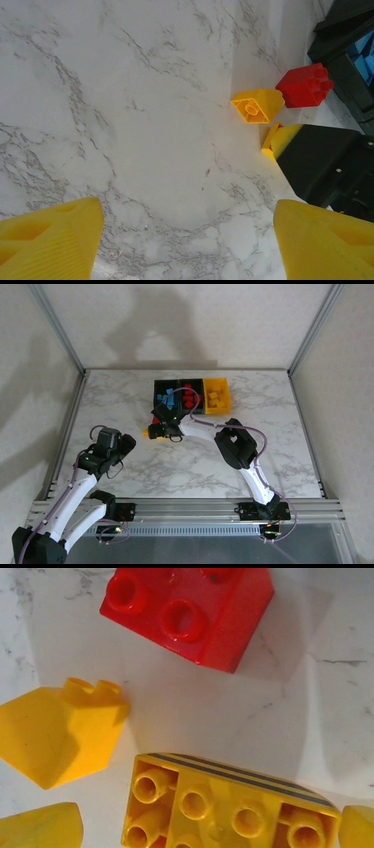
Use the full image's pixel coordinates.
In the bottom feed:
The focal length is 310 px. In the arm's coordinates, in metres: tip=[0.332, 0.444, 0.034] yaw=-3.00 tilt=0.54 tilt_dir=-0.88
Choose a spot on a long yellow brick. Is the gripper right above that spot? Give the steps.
Long yellow brick: pixel (228, 821)
Going straight down, the gripper lands at: (210, 820)
Gap right in the image ≈ 0.006 m
Gap up in the image ≈ 0.001 m
Image right, in the arm's axes = (cos(yaw), sin(yaw)) = (cos(-3.00), sin(-3.00)) = (-0.990, -0.141)
Image up, in the arm's axes = (-sin(yaw), cos(yaw)) = (0.141, -0.990)
Move = gap right * image right + gap up * image up = 0.006 * (-0.990, -0.141) + 0.001 * (0.141, -0.990) = (-0.006, -0.002) m
Goal = tip + move = (0.332, 0.444) + (-0.006, -0.002) = (0.326, 0.442) m
Length of the move = sqrt((-0.006)^2 + (-0.002)^2) = 0.006 m
Lined up (within 0.02 m)? 0.006 < 0.02, so yes
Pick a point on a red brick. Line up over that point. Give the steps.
Red brick: pixel (189, 586)
Going straight down, the gripper lands at: (210, 820)
Gap right in the image ≈ 0.003 m
Gap up in the image ≈ 0.062 m
Image right, in the arm's axes = (cos(yaw), sin(yaw)) = (cos(-3.00), sin(-3.00)) = (-0.990, -0.141)
Image up, in the arm's axes = (-sin(yaw), cos(yaw)) = (0.141, -0.990)
Move = gap right * image right + gap up * image up = 0.003 * (-0.990, -0.141) + 0.062 * (0.141, -0.990) = (0.006, -0.062) m
Goal = tip + move = (0.332, 0.444) + (0.006, -0.062) = (0.338, 0.382) m
Length of the move = sqrt(0.006^2 + (-0.062)^2) = 0.062 m
Lined up already (within 0.02 m)? 0.062 >= 0.02, so no
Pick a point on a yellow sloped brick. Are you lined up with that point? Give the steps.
Yellow sloped brick: pixel (52, 735)
Going straight down, the gripper lands at: (210, 820)
Gap right in the image ≈ -0.046 m
Gap up in the image ≈ 0.027 m
Image right, in the arm's axes = (cos(yaw), sin(yaw)) = (cos(-3.00), sin(-3.00)) = (-0.990, -0.141)
Image up, in the arm's axes = (-sin(yaw), cos(yaw)) = (0.141, -0.990)
Move = gap right * image right + gap up * image up = -0.046 * (-0.990, -0.141) + 0.027 * (0.141, -0.990) = (0.049, -0.020) m
Goal = tip + move = (0.332, 0.444) + (0.049, -0.020) = (0.381, 0.424) m
Length of the move = sqrt(0.049^2 + (-0.020)^2) = 0.053 m
Lined up (within 0.02 m)? 0.053 >= 0.02, so no
